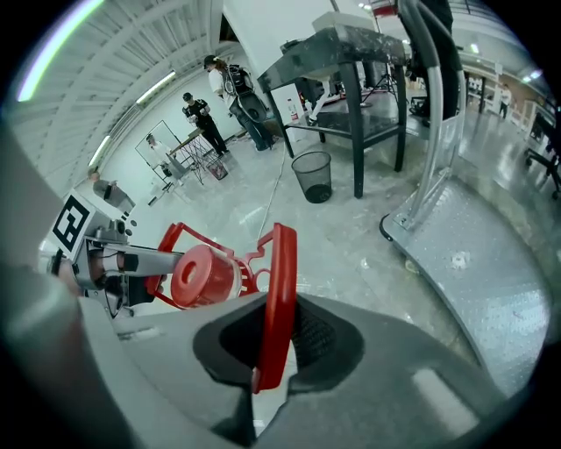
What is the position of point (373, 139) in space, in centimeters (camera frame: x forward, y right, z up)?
(52.1, 46.0, 43.5)

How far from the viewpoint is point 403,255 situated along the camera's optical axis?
0.488 meters

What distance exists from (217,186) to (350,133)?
5.522 ft

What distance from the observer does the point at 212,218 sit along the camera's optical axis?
1.239 meters

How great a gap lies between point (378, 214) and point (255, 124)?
184.6 centimetres

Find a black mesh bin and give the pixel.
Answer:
(313, 174)

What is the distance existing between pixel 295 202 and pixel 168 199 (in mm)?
3449

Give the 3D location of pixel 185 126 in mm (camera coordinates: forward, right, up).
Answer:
(2823, -2850, 2918)

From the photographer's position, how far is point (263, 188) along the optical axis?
3.980ft

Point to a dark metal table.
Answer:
(351, 44)

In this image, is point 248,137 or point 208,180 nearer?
point 208,180

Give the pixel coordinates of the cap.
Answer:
(202, 274)

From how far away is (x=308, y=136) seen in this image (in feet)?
5.348

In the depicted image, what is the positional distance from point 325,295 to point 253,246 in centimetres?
51.8

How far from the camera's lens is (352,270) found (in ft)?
1.813

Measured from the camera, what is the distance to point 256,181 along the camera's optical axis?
1352 millimetres

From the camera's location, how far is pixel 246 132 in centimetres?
342.5

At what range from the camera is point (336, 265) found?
0.596 meters

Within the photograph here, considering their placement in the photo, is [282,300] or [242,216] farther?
[242,216]

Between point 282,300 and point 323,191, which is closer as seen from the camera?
point 282,300
